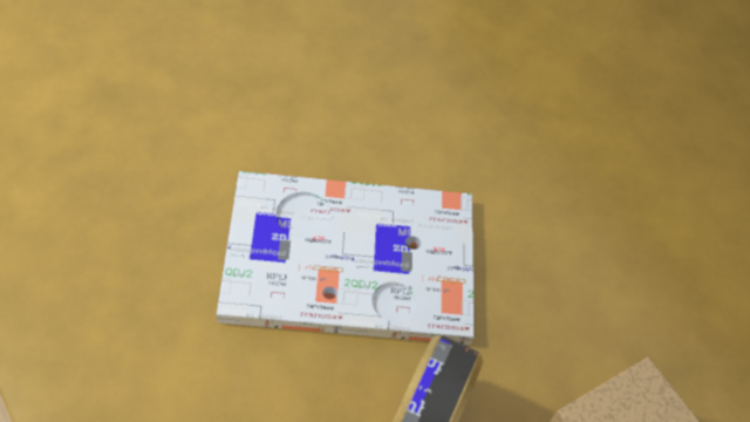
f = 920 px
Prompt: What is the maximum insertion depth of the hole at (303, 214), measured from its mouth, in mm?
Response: 4mm.

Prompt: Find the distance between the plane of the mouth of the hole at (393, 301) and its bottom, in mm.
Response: 5mm.

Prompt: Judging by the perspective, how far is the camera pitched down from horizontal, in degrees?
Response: 56°.

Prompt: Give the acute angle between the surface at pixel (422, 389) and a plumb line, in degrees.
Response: 75°.

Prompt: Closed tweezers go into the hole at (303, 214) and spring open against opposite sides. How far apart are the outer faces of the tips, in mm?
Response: 41mm.

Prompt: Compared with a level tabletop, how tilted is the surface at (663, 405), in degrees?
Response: 0°.

